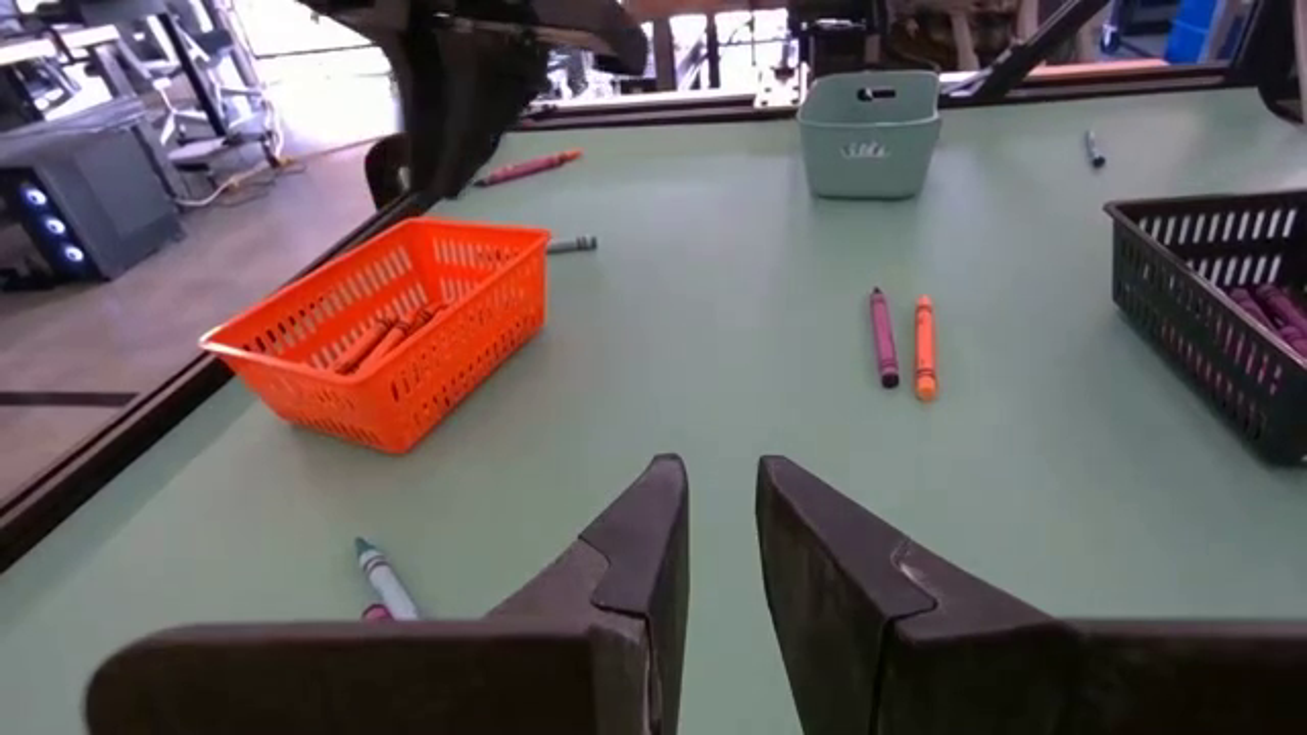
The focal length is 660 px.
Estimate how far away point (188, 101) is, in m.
3.527
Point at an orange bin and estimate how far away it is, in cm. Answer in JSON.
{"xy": [460, 268], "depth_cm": 44.0}
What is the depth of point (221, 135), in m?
3.492
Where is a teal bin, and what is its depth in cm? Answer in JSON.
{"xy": [864, 99], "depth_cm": 63.0}
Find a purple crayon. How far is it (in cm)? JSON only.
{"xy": [883, 329], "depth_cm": 37.2}
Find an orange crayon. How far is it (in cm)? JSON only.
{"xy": [928, 386], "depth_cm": 32.9}
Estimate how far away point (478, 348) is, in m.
0.374
